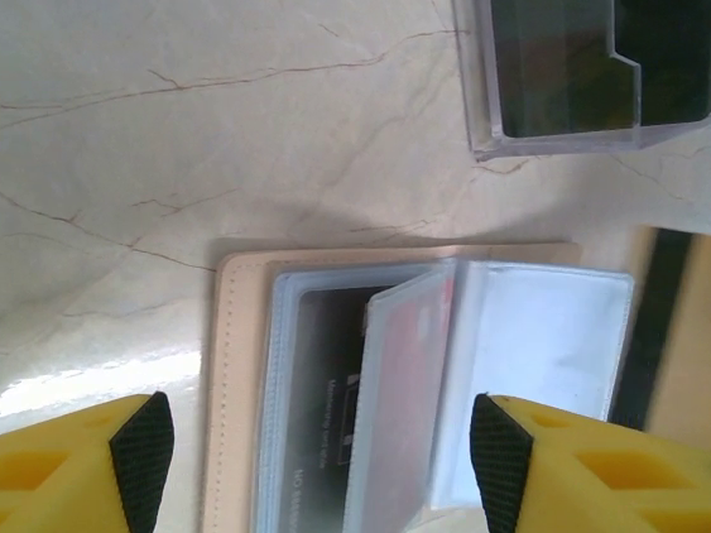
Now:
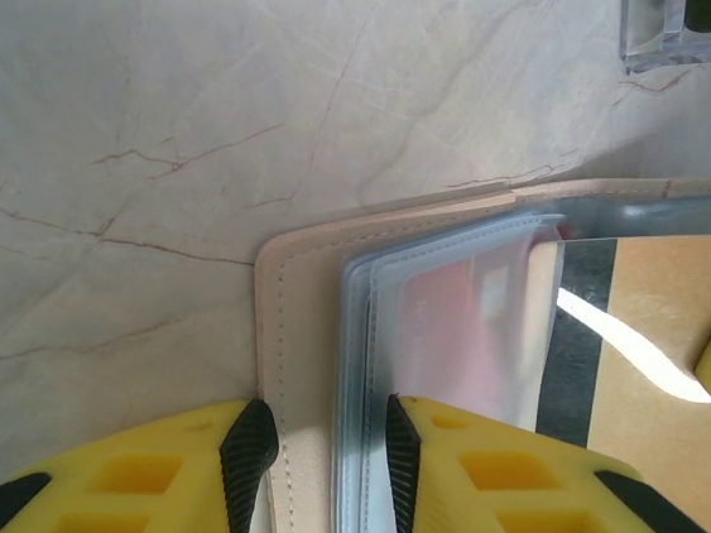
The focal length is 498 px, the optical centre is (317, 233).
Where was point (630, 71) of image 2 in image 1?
[479, 160]
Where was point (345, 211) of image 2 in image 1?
[279, 242]
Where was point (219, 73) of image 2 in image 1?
[203, 159]
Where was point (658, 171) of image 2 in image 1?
[516, 228]
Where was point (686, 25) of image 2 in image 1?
[504, 133]
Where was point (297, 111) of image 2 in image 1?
[248, 181]
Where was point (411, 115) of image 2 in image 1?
[321, 185]
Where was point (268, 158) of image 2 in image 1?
[230, 207]
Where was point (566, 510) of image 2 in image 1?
on the gripper
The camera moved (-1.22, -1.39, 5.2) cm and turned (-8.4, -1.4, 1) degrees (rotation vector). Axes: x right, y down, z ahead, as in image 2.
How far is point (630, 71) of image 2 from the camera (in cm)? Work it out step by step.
Match in image 1: (479, 160)
Lens distortion: small
With the camera's turn undone = (479, 160) rotated by (8.4, 1.4, -1) degrees = (496, 79)
Parallax in x = 496 − 630 = -134 px
Pixels from centre = 496 − 317 = 179 px
Depth = (focal length × move right − pixels from centre × move ahead) ÷ parallax = (498 × (-1.22) − 179 × 5.2) ÷ (-134) = (-607.56 − 930.8) ÷ (-134) = -1538.36 ÷ (-134) = 11.5 cm
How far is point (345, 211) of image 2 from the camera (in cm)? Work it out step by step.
Match in image 1: (279, 242)
Lens distortion: small
With the camera's turn undone = (279, 242) rotated by (8.4, 1.4, -1) degrees = (291, 169)
Parallax in x = 291 − 345 = -54 px
Pixels from centre = 291 − 317 = -26 px
Depth = (focal length × move right − pixels from centre × move ahead) ÷ parallax = (498 × (-1.22) − (-26) × 5.2) ÷ (-54) = (-607.56 − (-135.2)) ÷ (-54) = -472.36 ÷ (-54) = 8.7 cm
